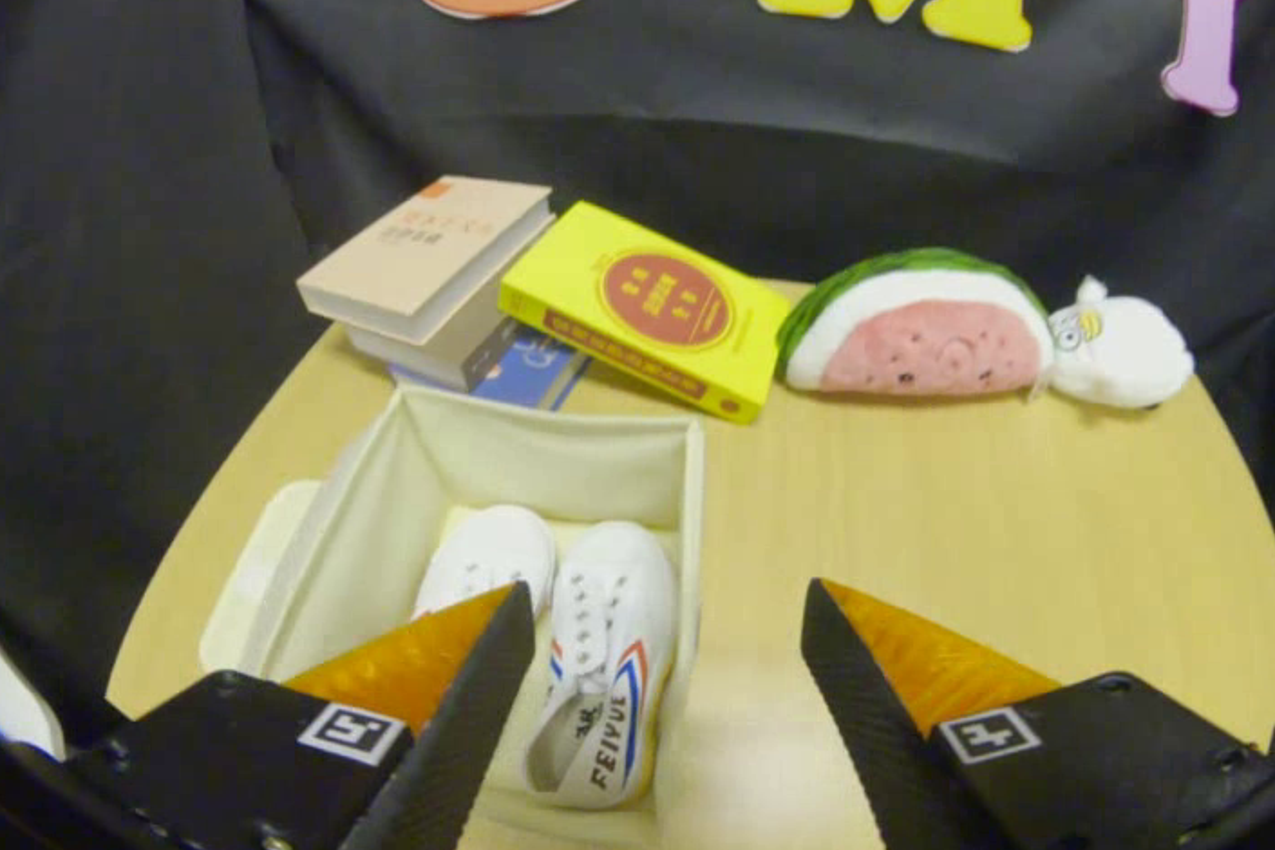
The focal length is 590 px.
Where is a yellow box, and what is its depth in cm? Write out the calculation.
Pixel: (675, 319)
Edges: (528, 249), (773, 366)
Apparent size = √((773 − 528)² + (366 − 249)²) = 272 px
Actual size ≈ 27.3 cm
Depth = focal length × actual size / apparent size = 590 × 27.3 / 272 = 59.2 cm
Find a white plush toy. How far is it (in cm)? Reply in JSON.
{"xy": [1125, 360], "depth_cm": 50.1}
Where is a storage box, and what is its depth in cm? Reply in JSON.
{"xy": [458, 454], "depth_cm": 38.4}
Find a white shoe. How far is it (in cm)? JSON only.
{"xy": [498, 550], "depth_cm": 37.2}
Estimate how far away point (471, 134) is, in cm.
71.1
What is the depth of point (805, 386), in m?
0.568
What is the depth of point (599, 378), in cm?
58.8
